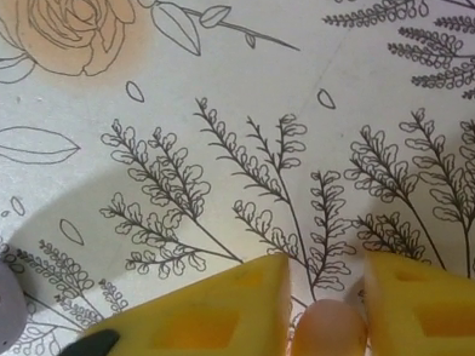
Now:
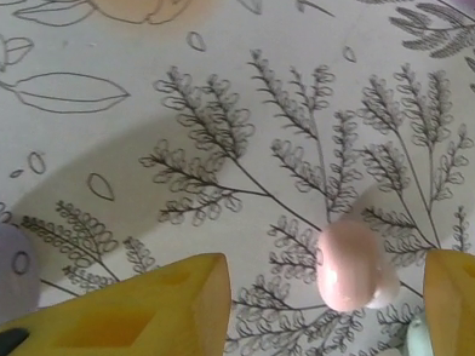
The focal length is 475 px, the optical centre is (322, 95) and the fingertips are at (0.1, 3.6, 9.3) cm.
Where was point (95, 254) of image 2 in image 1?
[77, 289]
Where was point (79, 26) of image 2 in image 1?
[26, 81]
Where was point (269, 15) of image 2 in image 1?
[212, 55]
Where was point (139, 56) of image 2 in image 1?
[82, 109]
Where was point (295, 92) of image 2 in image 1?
[254, 147]
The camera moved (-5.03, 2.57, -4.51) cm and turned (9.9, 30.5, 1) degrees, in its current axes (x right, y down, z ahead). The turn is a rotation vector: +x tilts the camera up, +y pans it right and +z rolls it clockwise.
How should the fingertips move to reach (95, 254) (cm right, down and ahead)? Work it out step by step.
Same point in image 1: (77, 289)
Lens distortion: small
Without the rotation = (77, 289) rotated by (-9.9, -30.5, -1) degrees = (-519, 602)
Parallax in x = -519 - 95 = -614 px
Pixels from centre = -519 - 322 = -841 px
Depth = (focal length · move right - pixels from centre · move ahead) / parallax = (475 · (-5.03) - (-841) · (-4.51)) / (-614) = (-2389.25 - 3792.91) / (-614) = -6182.16 / (-614) = 10.1 cm
Right of the camera = (x - centre x) · depth / focal length = (95 - 322) · 10.1 / 475 = -4.8 cm
Down from the camera = (y - centre y) · depth / focal length = (254 - 95) · 10.1 / 475 = 3.4 cm
From the fingertips = (right, down, depth) - fingertips = (-4.8, 3.4, 10.1) - (0.1, 3.6, 9.3) = (-4.9, -0.2, 0.8) cm
If I closed now, would that point be between the fingertips? no
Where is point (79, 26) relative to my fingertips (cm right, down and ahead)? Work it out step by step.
Same point in image 1: (26, 81)
Lens distortion: small
Without the rotation = (26, 81) rotated by (-9.9, -30.5, -1) degrees = (-601, 203)
Parallax in x = -601 - 79 = -680 px
Pixels from centre = -601 - 322 = -923 px
Depth = (focal length · move right - pixels from centre · move ahead) / parallax = (475 · (-5.03) - (-923) · (-4.51)) / (-680) = (-2389.25 - 4162.73) / (-680) = -6551.98 / (-680) = 9.6 cm
Right of the camera = (x - centre x) · depth / focal length = (79 - 322) · 9.6 / 475 = -4.9 cm
Down from the camera = (y - centre y) · depth / focal length = (26 - 95) · 9.6 / 475 = -1.4 cm
From the fingertips = (right, down, depth) - fingertips = (-4.9, -1.4, 9.6) - (0.1, 3.6, 9.3) = (-5.0, -5.0, 0.3) cm
If I closed now, would that point be between the fingertips? no
